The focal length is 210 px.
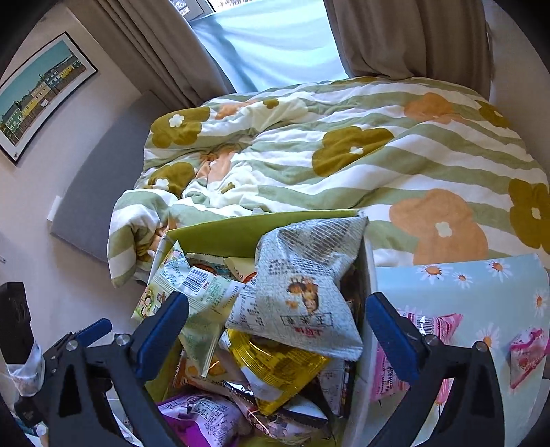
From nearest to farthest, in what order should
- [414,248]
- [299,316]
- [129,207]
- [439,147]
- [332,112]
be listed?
[299,316] < [414,248] < [439,147] < [129,207] < [332,112]

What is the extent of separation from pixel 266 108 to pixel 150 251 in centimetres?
69.9

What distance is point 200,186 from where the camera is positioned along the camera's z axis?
0.724 metres

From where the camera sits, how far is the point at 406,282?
0.246 metres

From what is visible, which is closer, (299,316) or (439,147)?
(299,316)

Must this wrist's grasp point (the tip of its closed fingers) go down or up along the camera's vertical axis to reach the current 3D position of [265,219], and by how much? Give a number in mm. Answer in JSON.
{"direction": "up", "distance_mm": 52}

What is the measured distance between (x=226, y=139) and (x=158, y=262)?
2.473ft

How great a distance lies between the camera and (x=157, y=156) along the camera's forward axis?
0.837 meters

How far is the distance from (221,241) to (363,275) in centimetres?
17.2

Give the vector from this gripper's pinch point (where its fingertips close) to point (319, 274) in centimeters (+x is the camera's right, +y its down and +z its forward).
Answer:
(2.9, -1.0, 1.0)

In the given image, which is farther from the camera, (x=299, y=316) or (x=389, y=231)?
(x=389, y=231)

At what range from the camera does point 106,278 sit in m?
0.878

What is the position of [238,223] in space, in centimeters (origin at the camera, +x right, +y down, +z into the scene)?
(-4.1, -1.2, 23.0)

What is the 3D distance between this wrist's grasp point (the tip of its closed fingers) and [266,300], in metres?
0.014

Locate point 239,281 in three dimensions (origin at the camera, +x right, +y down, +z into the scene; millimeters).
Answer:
(-42, 54, 239)

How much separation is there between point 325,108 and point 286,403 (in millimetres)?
912

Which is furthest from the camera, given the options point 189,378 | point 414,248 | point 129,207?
point 129,207

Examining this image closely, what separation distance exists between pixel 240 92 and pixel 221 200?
1009 millimetres

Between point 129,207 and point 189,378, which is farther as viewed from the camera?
point 129,207

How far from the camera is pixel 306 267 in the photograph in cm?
14.2

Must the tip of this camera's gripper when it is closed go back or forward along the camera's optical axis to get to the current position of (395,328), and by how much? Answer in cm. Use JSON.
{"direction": "back", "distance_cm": 5.4}

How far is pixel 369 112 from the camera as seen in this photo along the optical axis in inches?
24.64

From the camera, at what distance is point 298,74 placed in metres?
1.022

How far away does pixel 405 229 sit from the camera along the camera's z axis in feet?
1.338

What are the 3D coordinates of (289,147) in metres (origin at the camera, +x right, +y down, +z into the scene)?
(0.051, -0.308, 0.703)

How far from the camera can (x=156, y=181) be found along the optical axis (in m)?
0.750
